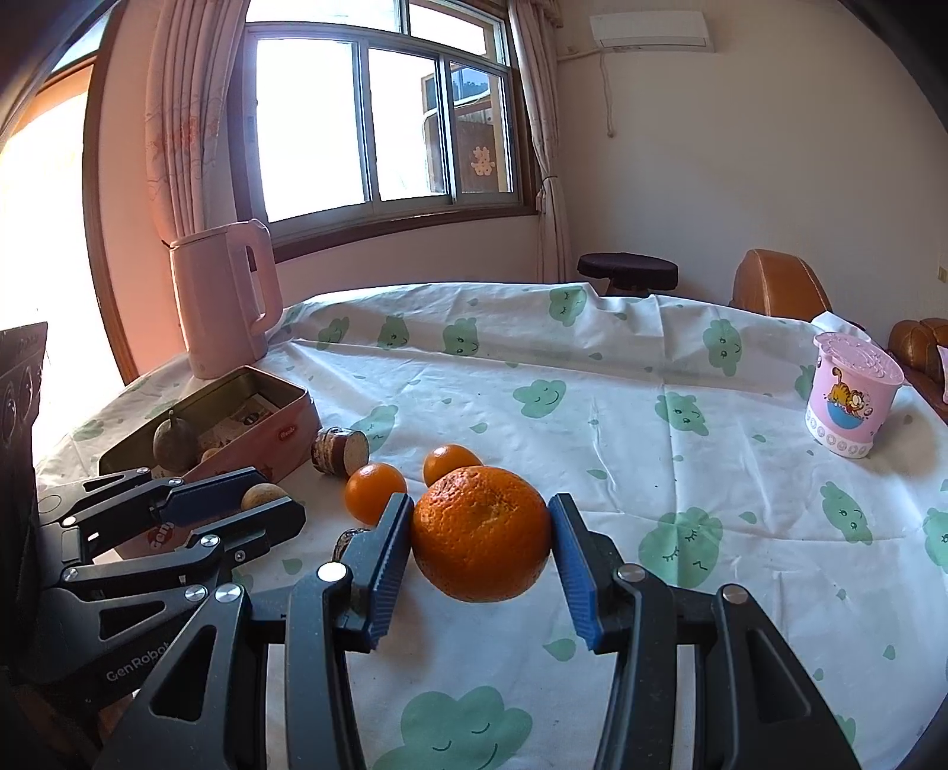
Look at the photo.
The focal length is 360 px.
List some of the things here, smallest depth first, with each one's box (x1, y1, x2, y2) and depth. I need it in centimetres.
brown cork stopper: [311, 427, 369, 479]; 22.5 cm
dark dried fruit: [153, 410, 200, 474]; 23.2 cm
pink electric kettle: [170, 219, 283, 379]; 41.3 cm
black round stool: [578, 252, 678, 296]; 171.3 cm

